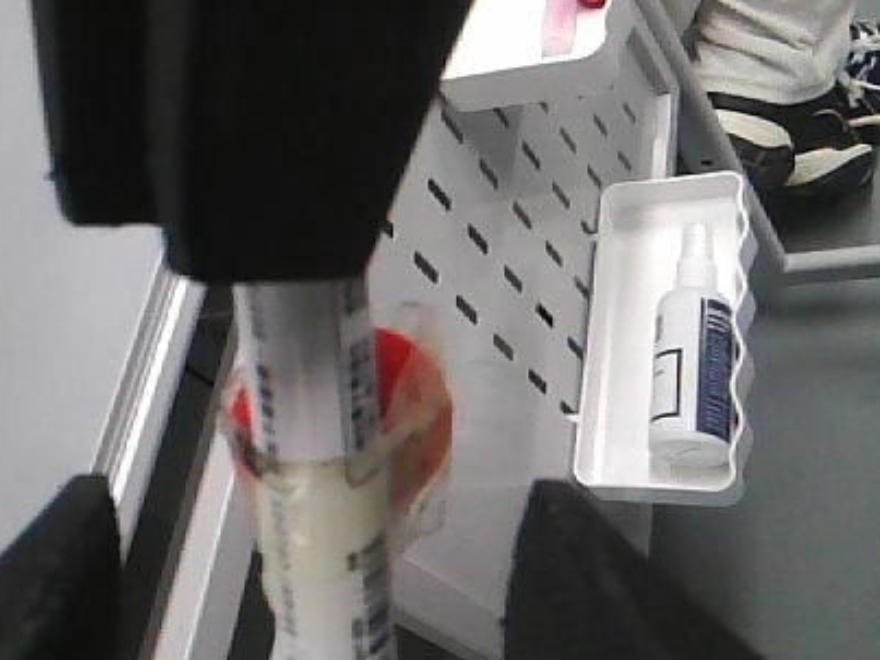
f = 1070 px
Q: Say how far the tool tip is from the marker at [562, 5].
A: 42.8 cm
